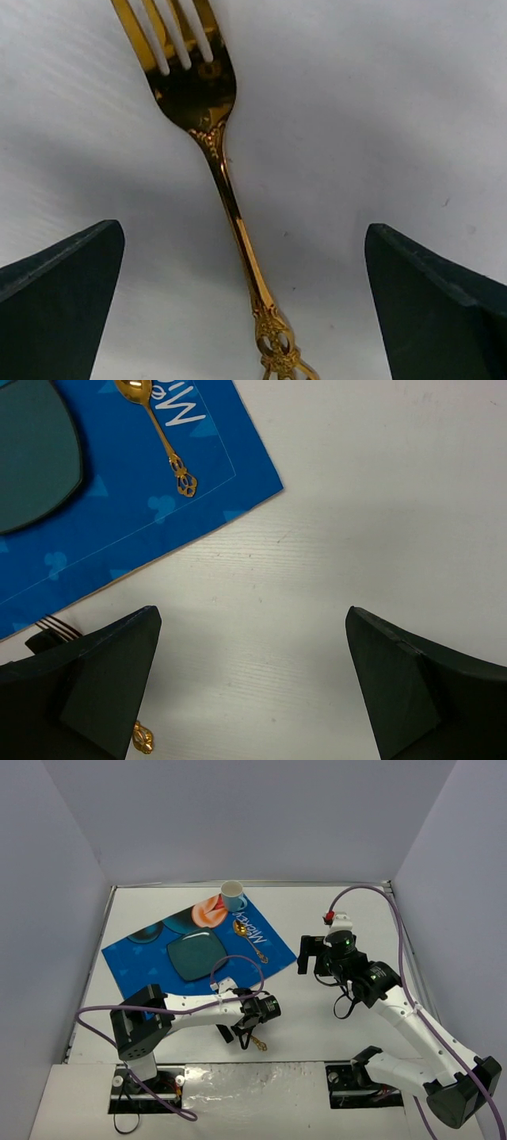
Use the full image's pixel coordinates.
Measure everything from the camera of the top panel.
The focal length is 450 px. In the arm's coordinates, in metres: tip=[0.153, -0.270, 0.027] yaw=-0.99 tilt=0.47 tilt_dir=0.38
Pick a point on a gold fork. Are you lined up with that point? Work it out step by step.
Gold fork: pixel (224, 174)
Going straight down, the gripper lands at: (241, 219)
Gap right in the picture ≈ -0.006 m
Gap up in the picture ≈ 0.017 m
Picture right, in the arm's axes = (cos(yaw), sin(yaw)) = (cos(-0.99), sin(-0.99)) = (0.549, -0.836)
Picture up, in the arm's axes = (-sin(yaw), cos(yaw)) = (0.836, 0.549)
Move = gap right × picture right + gap up × picture up = -0.006 × (0.549, -0.836) + 0.017 × (0.836, 0.549) = (0.011, 0.014) m
Target = tip + move = (0.153, -0.270) + (0.011, 0.014) = (0.164, -0.256) m
Distance to move = √(0.011² + 0.014²) = 0.018 m
Lined up (within 0.02 m)? 0.018 < 0.02, so yes
